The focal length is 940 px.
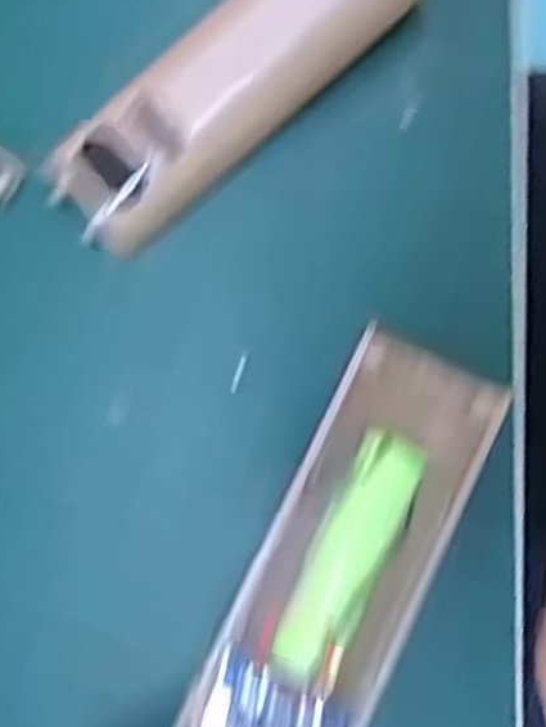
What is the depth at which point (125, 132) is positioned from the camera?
22.9 centimetres

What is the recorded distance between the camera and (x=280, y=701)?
0.645ft

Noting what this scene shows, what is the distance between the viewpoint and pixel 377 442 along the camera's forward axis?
200 mm

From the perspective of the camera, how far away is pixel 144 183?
227mm

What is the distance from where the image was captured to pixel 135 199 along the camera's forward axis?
226 mm

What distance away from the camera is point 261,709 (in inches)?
7.71

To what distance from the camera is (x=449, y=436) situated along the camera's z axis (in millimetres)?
208

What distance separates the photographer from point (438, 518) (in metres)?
0.20

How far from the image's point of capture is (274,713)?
0.640 ft
